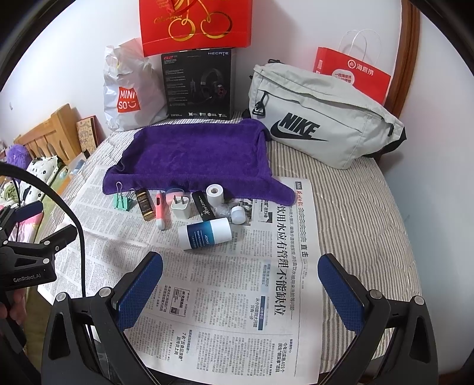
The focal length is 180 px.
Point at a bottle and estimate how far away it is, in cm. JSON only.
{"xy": [205, 233], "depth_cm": 24.8}
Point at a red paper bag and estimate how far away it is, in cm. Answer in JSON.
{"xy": [352, 74], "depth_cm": 34.3}
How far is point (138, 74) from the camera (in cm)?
35.2
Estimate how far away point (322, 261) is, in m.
0.103
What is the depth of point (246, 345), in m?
0.180
